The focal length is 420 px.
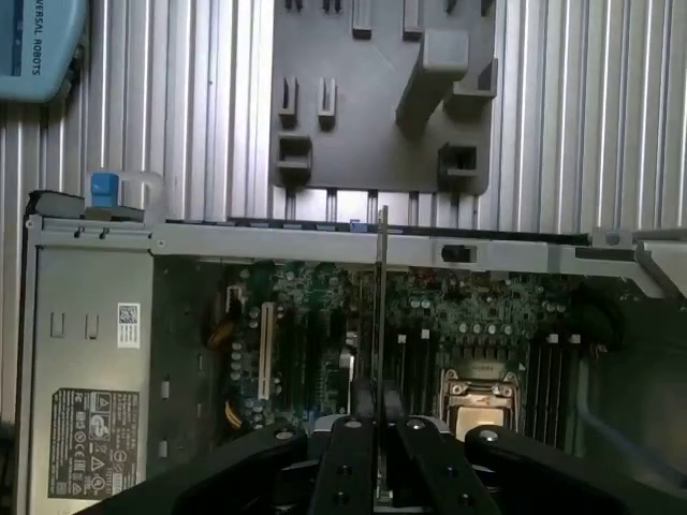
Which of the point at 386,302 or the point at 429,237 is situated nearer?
the point at 429,237

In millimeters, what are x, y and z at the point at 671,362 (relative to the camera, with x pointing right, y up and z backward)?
(225, -68, -286)

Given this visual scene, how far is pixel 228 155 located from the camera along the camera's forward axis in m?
0.403

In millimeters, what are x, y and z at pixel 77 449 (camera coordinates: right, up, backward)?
(-152, -107, -240)

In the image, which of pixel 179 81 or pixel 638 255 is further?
pixel 179 81

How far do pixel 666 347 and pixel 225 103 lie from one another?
412 mm

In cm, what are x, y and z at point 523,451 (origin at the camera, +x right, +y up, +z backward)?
(4.0, -4.2, -9.3)

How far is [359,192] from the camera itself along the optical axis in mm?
408

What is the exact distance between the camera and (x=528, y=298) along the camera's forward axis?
1.277ft

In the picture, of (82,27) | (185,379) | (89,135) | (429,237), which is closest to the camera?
(429,237)

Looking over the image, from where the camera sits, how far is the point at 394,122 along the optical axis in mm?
398

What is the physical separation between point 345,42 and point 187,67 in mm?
152

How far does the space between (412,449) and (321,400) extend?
30.6 cm

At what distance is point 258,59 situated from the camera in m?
0.401

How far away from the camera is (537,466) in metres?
0.088

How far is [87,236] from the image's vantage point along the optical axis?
9.30 inches

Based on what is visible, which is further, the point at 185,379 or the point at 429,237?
the point at 185,379

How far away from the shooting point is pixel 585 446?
1.236 ft

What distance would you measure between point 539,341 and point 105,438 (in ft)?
1.151

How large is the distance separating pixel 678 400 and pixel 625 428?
0.206 feet

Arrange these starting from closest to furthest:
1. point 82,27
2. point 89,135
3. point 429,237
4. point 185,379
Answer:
1. point 429,237
2. point 185,379
3. point 82,27
4. point 89,135

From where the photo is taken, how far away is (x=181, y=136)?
401 mm

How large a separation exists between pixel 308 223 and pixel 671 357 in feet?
0.982
